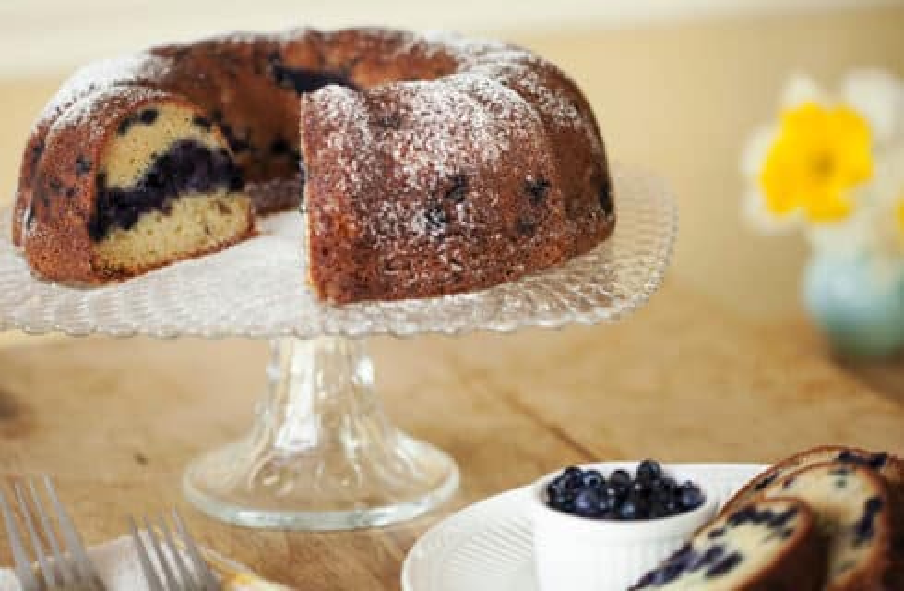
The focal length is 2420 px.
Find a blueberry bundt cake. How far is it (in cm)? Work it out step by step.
Position in the image: (334, 135)
Opposite edges: (24, 163), (606, 163)
Size in pixels = 606 - 24 = 582 px
Actual size ≈ 24.4 cm
Depth = focal length × actual size / size in pixels = 2420 × 24.4 / 582 = 101.5 cm
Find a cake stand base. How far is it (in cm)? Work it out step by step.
Position in the image: (320, 451)
Opposite edges: (187, 470), (445, 455)
Size in pixels = √((445 - 187)² + (470 - 455)²) = 258 px
Actual size ≈ 11.3 cm
Depth = focal length × actual size / size in pixels = 2420 × 11.3 / 258 = 106.0 cm
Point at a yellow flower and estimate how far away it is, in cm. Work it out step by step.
Position in the image: (816, 163)
Opposite edges: (785, 215), (849, 108)
Size in pixels = √((849 - 785)² + (215 - 108)²) = 125 px
Actual size ≈ 6.6 cm
Depth = focal length × actual size / size in pixels = 2420 × 6.6 / 125 = 127.8 cm
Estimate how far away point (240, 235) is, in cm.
106.9
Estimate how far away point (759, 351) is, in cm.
121.9
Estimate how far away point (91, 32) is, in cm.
146.2
